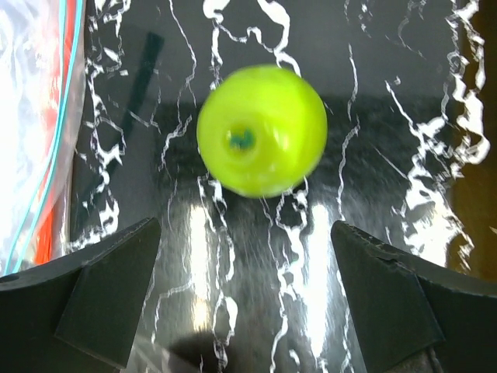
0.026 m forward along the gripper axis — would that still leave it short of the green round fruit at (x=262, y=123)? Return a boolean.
True
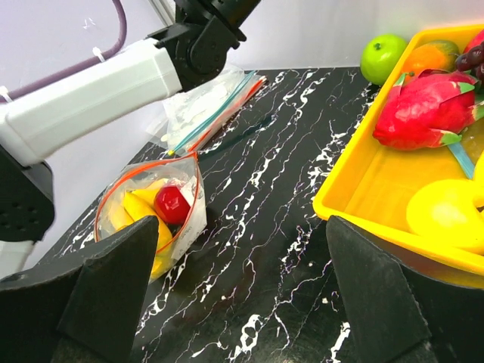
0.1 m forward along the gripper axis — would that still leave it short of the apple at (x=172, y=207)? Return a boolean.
True
